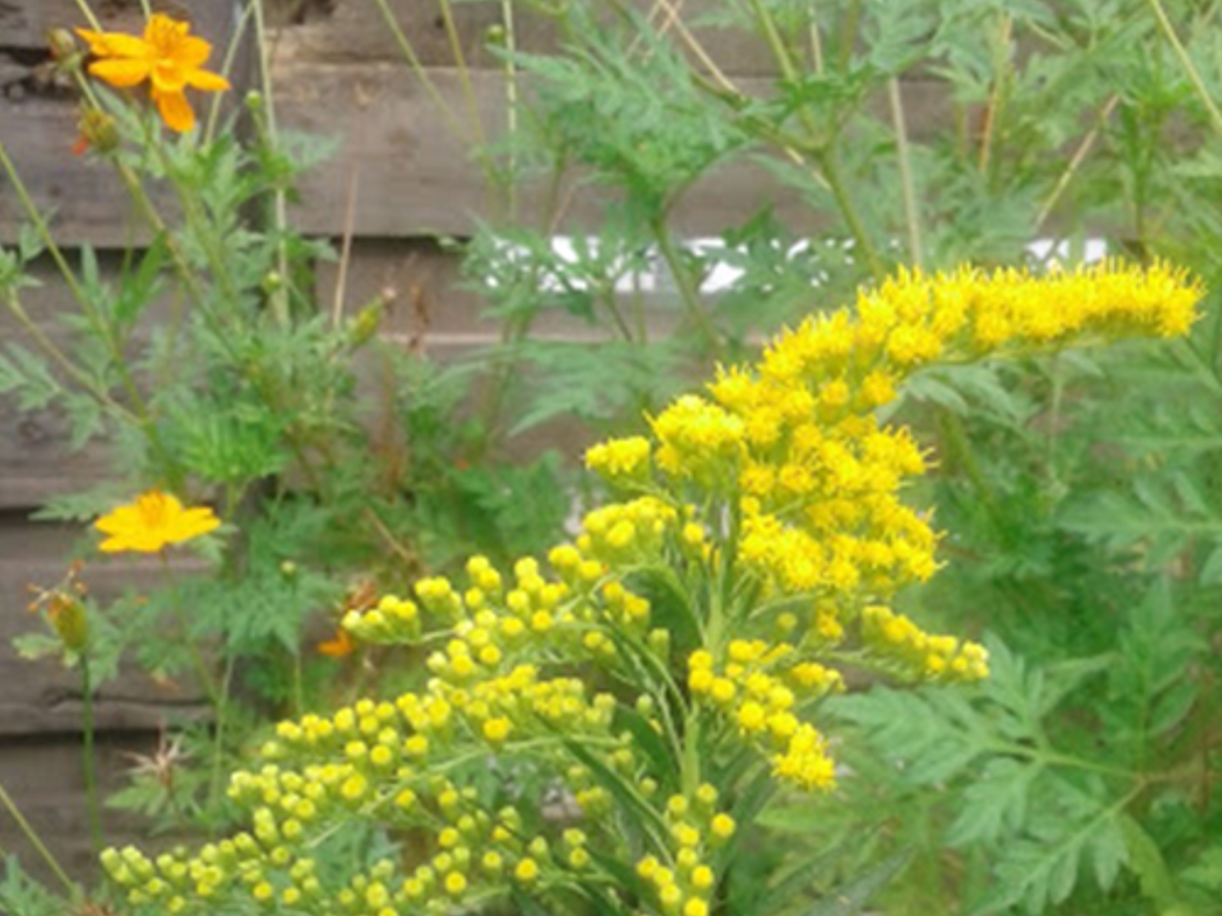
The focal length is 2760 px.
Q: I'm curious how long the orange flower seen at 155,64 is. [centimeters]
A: 5.4
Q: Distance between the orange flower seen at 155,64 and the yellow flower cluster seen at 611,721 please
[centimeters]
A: 36.2
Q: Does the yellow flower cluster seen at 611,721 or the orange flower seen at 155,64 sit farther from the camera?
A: orange flower
